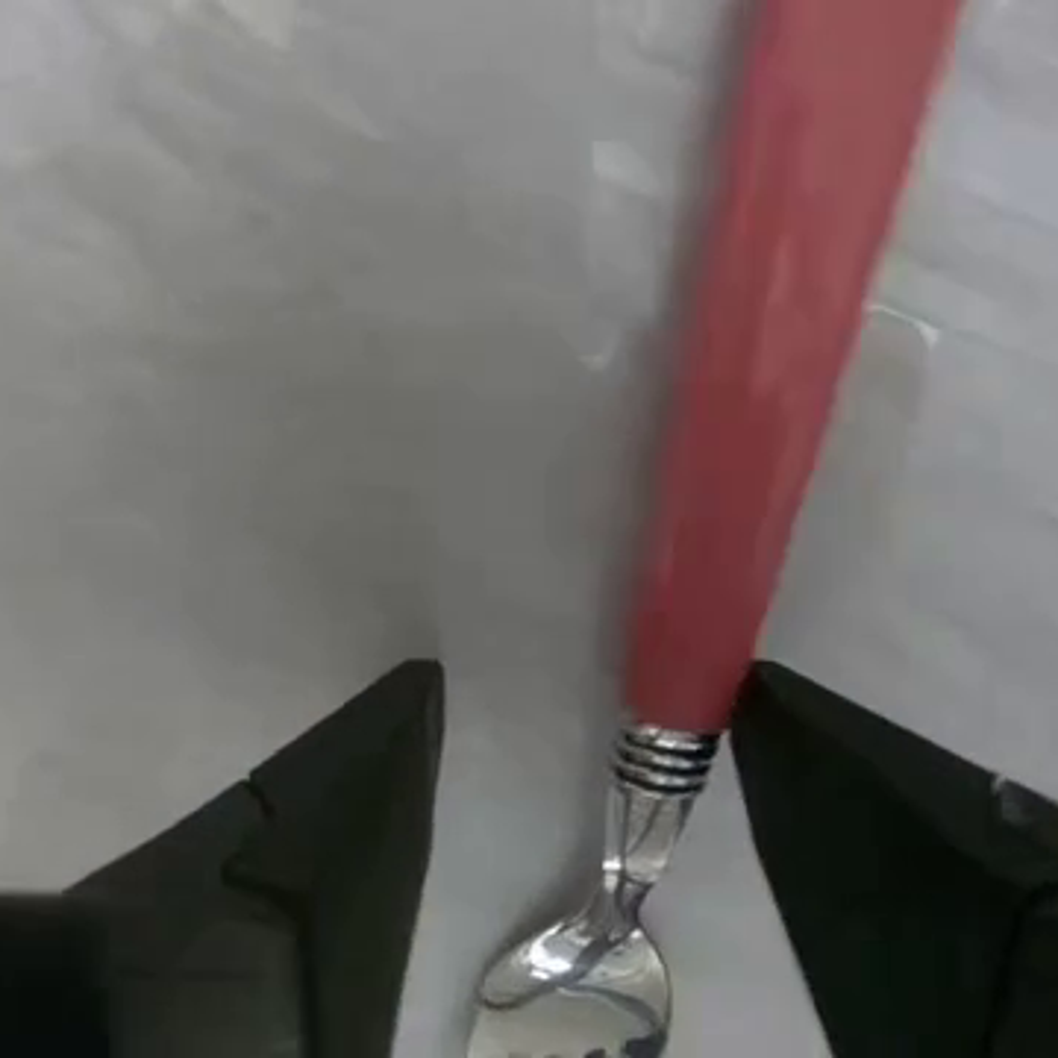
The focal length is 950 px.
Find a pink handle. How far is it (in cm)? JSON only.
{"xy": [841, 54], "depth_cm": 7.7}
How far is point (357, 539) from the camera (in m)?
0.096
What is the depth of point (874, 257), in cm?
8.2
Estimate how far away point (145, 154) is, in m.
0.081
